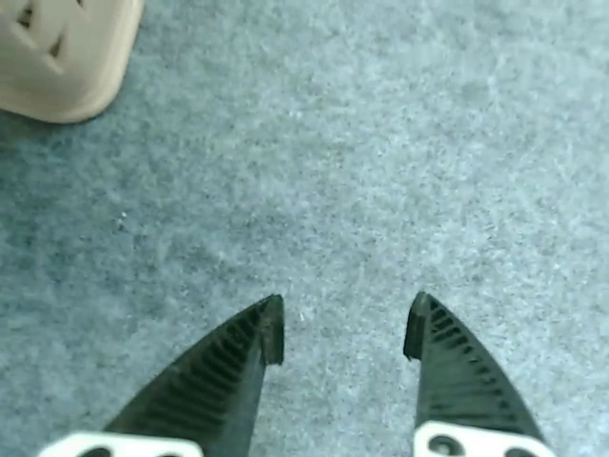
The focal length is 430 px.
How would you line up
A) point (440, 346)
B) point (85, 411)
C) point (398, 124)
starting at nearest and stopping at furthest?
1. point (440, 346)
2. point (85, 411)
3. point (398, 124)

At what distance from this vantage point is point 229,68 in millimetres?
153

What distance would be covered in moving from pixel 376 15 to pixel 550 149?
0.085 meters

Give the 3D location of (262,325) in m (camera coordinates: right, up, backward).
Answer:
(-0.013, -0.025, -0.111)

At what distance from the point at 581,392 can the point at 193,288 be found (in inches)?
5.91

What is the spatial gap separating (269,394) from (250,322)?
0.048 m

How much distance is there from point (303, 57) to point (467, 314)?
0.368 ft

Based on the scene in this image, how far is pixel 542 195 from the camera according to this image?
16.7 centimetres

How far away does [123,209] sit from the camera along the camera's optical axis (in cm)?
14.6

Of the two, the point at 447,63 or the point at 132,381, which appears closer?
the point at 132,381

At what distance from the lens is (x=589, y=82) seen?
0.172 m

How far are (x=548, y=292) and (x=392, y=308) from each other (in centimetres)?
6.2

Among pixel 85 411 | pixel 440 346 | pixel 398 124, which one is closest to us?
pixel 440 346

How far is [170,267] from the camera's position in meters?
0.147

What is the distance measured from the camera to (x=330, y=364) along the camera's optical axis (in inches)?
5.97

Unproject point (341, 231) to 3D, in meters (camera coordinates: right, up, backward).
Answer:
(0.010, -0.001, -0.155)

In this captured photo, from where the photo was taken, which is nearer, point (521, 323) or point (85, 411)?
point (85, 411)

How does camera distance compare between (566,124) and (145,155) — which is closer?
(145,155)

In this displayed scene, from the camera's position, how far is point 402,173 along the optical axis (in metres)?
0.160

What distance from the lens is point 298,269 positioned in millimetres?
152

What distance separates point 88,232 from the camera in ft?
0.471

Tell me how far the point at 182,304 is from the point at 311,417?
0.195 feet

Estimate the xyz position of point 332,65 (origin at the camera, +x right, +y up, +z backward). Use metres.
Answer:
(0.007, 0.060, -0.158)
